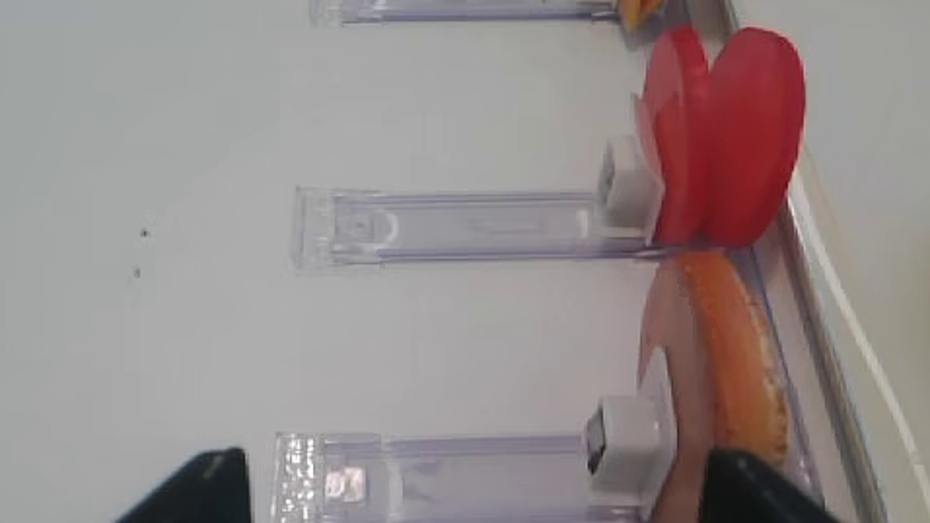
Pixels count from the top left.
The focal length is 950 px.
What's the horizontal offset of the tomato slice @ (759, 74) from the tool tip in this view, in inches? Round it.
Right by 4 in.
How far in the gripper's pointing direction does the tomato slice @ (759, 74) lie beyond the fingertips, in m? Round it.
0.24 m.
